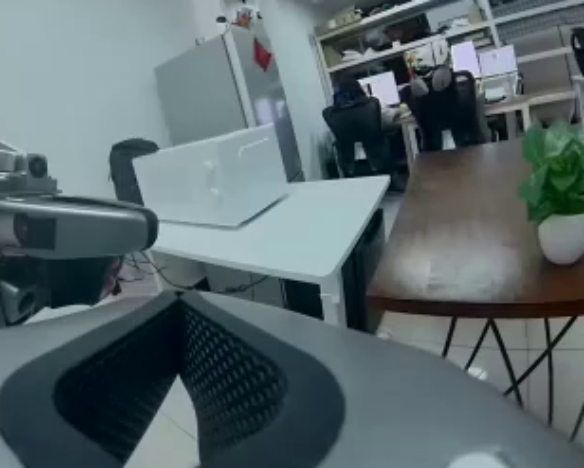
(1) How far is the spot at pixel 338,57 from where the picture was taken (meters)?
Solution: 3.21
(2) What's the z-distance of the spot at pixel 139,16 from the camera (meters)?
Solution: 1.20
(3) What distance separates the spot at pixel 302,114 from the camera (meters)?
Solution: 2.65
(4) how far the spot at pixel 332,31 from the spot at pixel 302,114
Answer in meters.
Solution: 1.28
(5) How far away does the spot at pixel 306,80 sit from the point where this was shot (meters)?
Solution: 2.88
